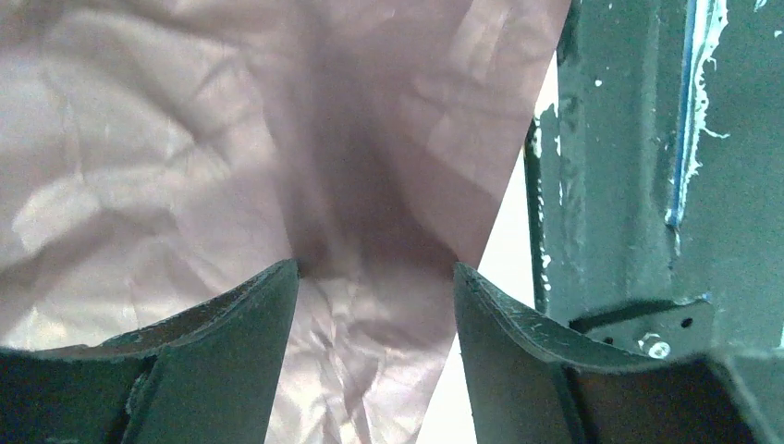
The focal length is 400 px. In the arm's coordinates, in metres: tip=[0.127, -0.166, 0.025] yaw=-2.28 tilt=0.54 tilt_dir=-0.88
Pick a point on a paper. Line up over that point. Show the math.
Paper: at (185, 139)
Going straight down, the gripper lands at: (372, 253)
Error right in the picture ≈ -0.067 m
Error up in the picture ≈ 0.046 m
Picture right, in the arm's axes = (cos(yaw), sin(yaw)) = (cos(-2.28), sin(-2.28)) = (-0.651, -0.759)
Picture up, in the arm's axes = (-sin(yaw), cos(yaw)) = (0.759, -0.651)
Move = error right × picture right + error up × picture up = -0.067 × (-0.651, -0.759) + 0.046 × (0.759, -0.651) = (0.079, 0.021) m
New position = tip + move = (0.127, -0.166) + (0.079, 0.021) = (0.206, -0.145) m
Length of the move = √(0.079² + 0.021²) = 0.082 m
Lined up to begin with (within 0.02 m)? 0.082 ≥ 0.02, so no
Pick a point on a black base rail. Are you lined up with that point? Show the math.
Black base rail: at (647, 139)
Going straight down, the gripper lands at: (372, 253)
Error right in the picture ≈ 0.113 m
Error up in the picture ≈ 0.045 m
Picture right, in the arm's axes = (cos(yaw), sin(yaw)) = (cos(-2.28), sin(-2.28)) = (-0.651, -0.759)
Picture up, in the arm's axes = (-sin(yaw), cos(yaw)) = (0.759, -0.651)
Move = error right × picture right + error up × picture up = 0.113 × (-0.651, -0.759) + 0.045 × (0.759, -0.651) = (-0.039, -0.115) m
New position = tip + move = (0.127, -0.166) + (-0.039, -0.115) = (0.088, -0.281) m
Length of the move = √((-0.039)² + (-0.115)²) = 0.121 m
Lined up (within 0.02 m)? 0.121 ≥ 0.02, so no
